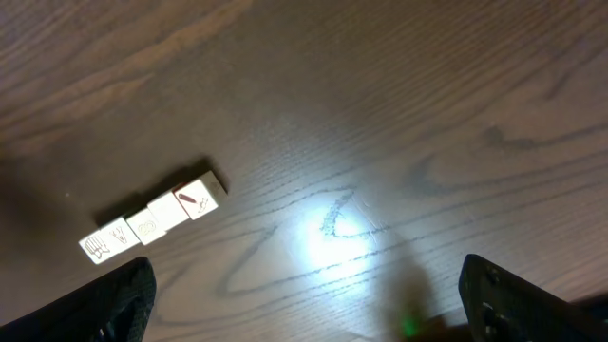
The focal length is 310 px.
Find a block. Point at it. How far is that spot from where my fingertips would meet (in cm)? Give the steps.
Where the fingertips would meet: at (300, 283), depth ≈ 9.5 cm
Block: at (144, 224), depth ≈ 28.7 cm
Forward = object depth - fingertip depth = 28.7 - 9.5 = 19.2 cm
Right of the fingertips ≈ -14.6 cm
Down from the fingertips ≈ 1.6 cm
Distance = √(forward² + right² + down²) = √(19.2² + (-14.6)² + 1.6²) = 24.2 cm
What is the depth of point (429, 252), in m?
0.298
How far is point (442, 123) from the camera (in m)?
0.264
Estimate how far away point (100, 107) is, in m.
0.292
